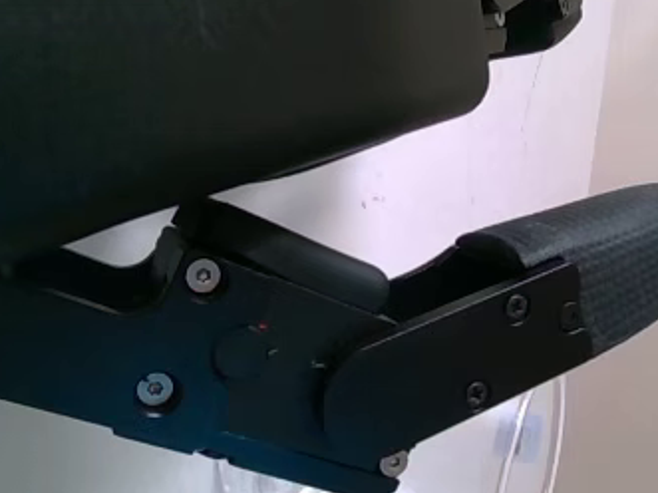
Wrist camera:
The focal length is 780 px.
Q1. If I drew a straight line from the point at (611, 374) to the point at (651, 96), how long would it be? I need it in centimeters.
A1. 22.1 cm

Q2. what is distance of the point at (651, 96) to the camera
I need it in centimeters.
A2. 57.9 cm

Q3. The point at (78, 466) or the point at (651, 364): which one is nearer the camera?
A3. The point at (78, 466)

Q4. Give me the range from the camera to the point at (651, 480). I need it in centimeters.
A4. 59.0 cm

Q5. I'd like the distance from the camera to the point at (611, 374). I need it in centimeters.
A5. 60.2 cm

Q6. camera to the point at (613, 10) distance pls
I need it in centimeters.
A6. 58.2 cm

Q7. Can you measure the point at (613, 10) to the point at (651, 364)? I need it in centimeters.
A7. 27.6 cm

